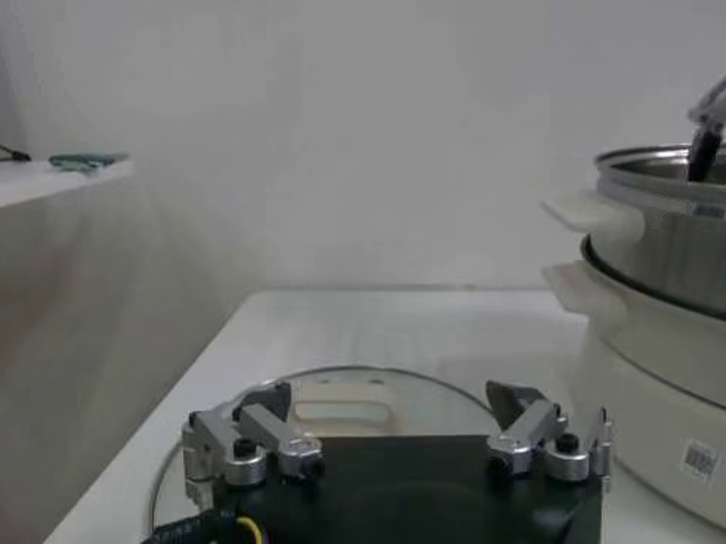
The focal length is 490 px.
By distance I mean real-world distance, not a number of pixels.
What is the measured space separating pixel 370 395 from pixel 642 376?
0.610 ft

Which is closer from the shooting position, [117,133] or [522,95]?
[522,95]

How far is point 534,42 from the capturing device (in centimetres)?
60.8

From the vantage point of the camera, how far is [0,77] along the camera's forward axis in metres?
0.695

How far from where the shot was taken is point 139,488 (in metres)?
0.365

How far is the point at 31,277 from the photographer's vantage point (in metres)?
0.791

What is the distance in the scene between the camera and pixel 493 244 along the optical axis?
698mm

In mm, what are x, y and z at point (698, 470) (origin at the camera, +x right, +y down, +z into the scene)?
(209, 124, 297)

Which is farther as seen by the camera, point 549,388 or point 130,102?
point 130,102

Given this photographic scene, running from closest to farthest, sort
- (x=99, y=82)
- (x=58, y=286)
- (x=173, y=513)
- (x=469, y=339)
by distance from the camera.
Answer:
1. (x=173, y=513)
2. (x=469, y=339)
3. (x=99, y=82)
4. (x=58, y=286)

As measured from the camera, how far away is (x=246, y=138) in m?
0.687

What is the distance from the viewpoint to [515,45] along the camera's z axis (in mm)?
612

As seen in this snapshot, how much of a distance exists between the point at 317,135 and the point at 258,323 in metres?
0.269

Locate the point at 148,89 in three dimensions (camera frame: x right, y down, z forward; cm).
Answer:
(-30.0, -25.5, 68.0)

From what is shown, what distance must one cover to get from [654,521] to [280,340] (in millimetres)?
405

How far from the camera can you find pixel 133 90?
682mm

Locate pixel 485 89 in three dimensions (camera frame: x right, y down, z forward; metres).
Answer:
(0.160, -0.237, 0.632)

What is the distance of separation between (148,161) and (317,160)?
0.824 feet

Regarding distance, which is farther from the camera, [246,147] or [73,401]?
[73,401]

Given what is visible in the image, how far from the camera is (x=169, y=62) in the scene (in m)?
0.665

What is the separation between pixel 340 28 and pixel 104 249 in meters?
0.488

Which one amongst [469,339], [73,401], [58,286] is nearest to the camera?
[469,339]

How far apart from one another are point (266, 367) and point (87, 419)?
0.548 metres
